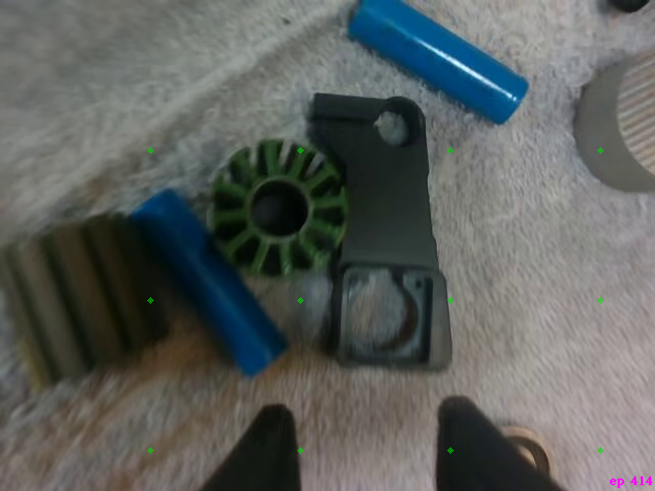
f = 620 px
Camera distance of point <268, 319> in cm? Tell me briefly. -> Roughly 20 centimetres from the viewpoint.
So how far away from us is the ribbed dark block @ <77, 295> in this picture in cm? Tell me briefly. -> Maybe 17 centimetres.
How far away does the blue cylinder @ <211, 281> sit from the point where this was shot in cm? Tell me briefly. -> About 19 centimetres from the camera.
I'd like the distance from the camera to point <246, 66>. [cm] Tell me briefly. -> Estimated at 21 centimetres.
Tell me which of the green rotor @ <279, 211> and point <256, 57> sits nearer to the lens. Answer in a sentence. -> The nearer one is the green rotor @ <279, 211>.
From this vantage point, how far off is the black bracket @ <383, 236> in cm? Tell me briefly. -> About 20 centimetres from the camera.
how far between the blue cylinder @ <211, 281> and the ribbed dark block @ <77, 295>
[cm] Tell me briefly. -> 4 centimetres or so.
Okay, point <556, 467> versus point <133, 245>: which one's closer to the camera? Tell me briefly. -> point <133, 245>
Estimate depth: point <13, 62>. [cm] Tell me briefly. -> Roughly 20 centimetres.
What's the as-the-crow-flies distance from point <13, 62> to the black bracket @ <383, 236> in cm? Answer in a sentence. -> The distance is about 13 centimetres.
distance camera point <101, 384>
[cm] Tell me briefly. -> 20 centimetres or so.
